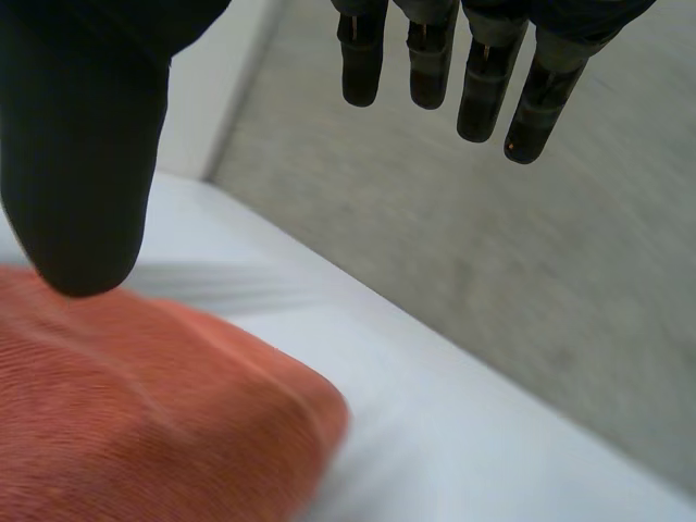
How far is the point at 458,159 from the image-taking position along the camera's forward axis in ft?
2.23

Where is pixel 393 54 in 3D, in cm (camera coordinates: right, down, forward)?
(8.5, -35.3, 74.4)

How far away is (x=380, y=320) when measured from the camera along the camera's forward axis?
608mm

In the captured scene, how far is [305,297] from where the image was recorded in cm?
54.8

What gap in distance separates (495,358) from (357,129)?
0.45m

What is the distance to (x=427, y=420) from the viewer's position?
0.40 m

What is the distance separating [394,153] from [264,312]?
1.347 ft

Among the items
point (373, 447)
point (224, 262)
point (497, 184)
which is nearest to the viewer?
point (373, 447)

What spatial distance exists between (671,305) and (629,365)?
0.09m

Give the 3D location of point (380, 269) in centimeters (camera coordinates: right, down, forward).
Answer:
(6.2, 2.0, 74.5)

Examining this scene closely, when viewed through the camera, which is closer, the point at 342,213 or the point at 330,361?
the point at 330,361

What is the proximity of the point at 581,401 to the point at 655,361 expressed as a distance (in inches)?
4.16

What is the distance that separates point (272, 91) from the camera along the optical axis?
34.67 inches

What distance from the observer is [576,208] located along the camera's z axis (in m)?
0.59

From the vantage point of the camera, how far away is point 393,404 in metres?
0.39

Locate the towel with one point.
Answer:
(131,413)

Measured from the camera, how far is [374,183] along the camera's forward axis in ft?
2.48

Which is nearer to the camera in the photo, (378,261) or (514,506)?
(514,506)
